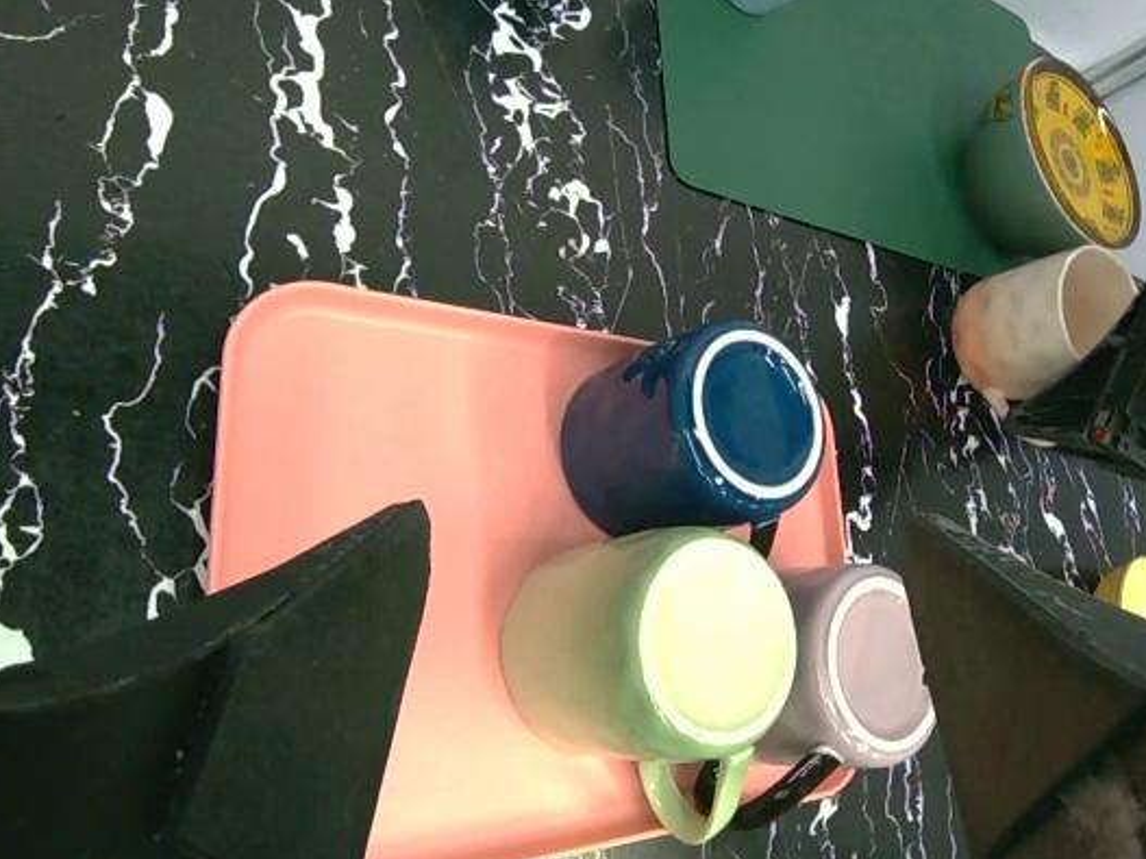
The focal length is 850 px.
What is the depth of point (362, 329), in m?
0.338
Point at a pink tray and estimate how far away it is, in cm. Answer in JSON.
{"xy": [362, 401], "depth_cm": 33.1}
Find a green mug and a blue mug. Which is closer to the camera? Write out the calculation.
Green mug: pixel (646, 646), depth ≈ 27.9 cm
Blue mug: pixel (694, 433), depth ≈ 32.1 cm
Compare the depths: 27.9 < 32.1
Closer: green mug
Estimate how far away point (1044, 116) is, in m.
0.622
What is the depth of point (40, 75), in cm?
29.3
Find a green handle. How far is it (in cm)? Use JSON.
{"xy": [694, 827], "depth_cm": 34.4}
